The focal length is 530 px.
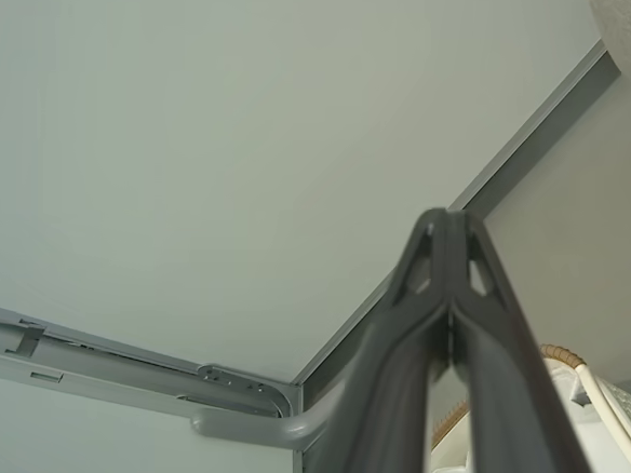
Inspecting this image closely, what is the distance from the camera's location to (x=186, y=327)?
890 millimetres

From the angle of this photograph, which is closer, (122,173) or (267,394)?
(122,173)

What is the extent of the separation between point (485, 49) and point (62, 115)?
1.627ft

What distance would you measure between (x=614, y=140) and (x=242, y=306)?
23.31 inches

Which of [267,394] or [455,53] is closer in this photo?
[455,53]

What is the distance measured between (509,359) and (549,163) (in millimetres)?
721

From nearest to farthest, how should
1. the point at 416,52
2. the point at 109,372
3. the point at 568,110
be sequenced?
the point at 416,52 → the point at 568,110 → the point at 109,372

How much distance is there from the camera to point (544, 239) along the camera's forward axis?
67.0 cm

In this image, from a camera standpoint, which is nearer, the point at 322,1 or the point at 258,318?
the point at 322,1

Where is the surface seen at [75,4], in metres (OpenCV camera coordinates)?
(-0.241, -0.236, 0.571)

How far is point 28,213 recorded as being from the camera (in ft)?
2.417

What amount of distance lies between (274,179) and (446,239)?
0.638 meters

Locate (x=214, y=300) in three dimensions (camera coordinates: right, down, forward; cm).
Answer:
(-14.5, 9.4, 85.7)

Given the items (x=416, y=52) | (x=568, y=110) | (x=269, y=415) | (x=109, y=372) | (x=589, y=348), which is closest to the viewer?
(x=589, y=348)

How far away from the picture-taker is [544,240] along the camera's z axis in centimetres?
66.8

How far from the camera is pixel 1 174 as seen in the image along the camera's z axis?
0.695 metres

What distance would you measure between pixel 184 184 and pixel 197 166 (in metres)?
0.032

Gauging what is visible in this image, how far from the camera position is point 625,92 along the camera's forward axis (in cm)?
62.2

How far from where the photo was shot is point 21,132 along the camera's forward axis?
661 millimetres

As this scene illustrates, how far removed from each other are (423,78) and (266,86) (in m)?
0.189

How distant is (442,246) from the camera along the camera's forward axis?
0.090 metres

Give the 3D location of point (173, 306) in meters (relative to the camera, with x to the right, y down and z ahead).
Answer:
(-0.203, 0.101, 0.857)

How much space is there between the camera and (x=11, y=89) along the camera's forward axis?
626mm
